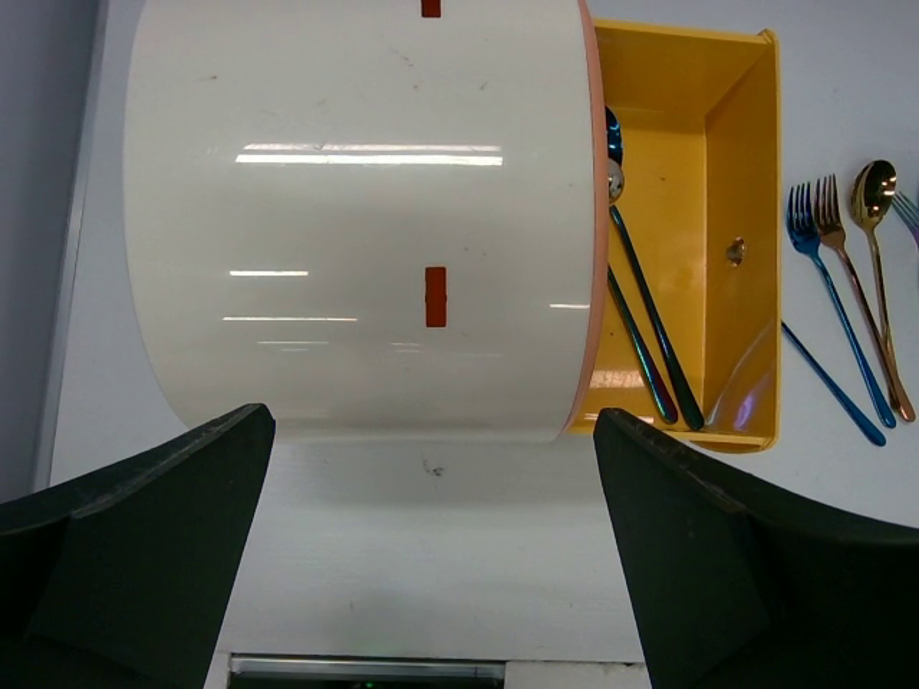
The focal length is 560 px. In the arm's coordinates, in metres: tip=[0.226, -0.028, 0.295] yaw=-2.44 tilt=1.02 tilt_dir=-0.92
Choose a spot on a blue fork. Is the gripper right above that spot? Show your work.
Blue fork: pixel (799, 218)
Going straight down, the gripper lands at: (423, 420)
Gap right in the image ≈ 0.316 m
Gap up in the image ≈ 0.173 m
Image right, in the arm's axes = (cos(yaw), sin(yaw)) = (cos(-2.44), sin(-2.44)) = (-0.764, -0.645)
Image up, in the arm's axes = (-sin(yaw), cos(yaw)) = (0.645, -0.764)
Move = gap right * image right + gap up * image up = 0.316 * (-0.764, -0.645) + 0.173 * (0.645, -0.764) = (-0.130, -0.336) m
Target = tip + move = (0.226, -0.028) + (-0.130, -0.336) = (0.096, -0.364) m
Length of the move = sqrt((-0.130)^2 + (-0.336)^2) = 0.360 m
Lined up (within 0.02 m)? 0.360 >= 0.02, so no
